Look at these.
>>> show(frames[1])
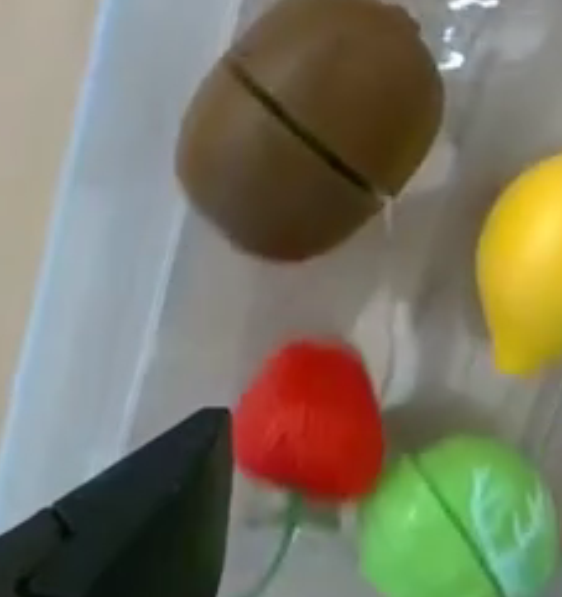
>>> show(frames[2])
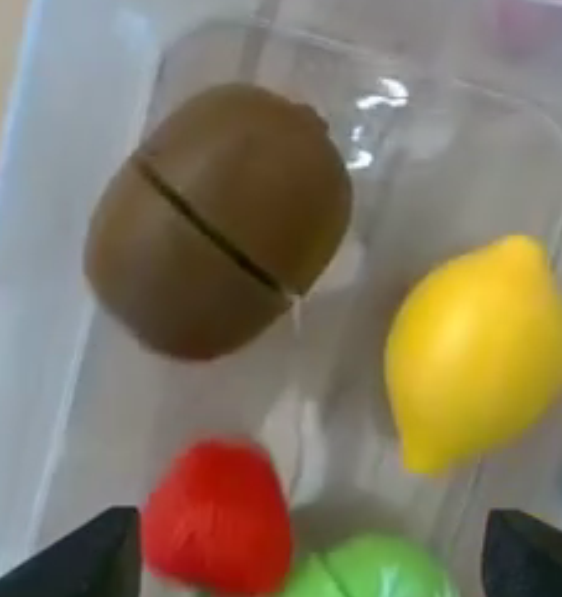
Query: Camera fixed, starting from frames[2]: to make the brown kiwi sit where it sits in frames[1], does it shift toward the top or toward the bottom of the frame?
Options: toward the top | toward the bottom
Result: toward the top
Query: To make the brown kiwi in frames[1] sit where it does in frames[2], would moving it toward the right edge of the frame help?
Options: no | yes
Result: no
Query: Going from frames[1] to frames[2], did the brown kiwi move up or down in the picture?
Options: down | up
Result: down
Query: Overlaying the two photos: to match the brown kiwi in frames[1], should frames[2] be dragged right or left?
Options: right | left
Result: right
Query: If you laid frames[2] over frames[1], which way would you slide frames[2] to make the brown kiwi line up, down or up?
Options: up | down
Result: up
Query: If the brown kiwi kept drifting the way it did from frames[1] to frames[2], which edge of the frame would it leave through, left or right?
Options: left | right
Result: left
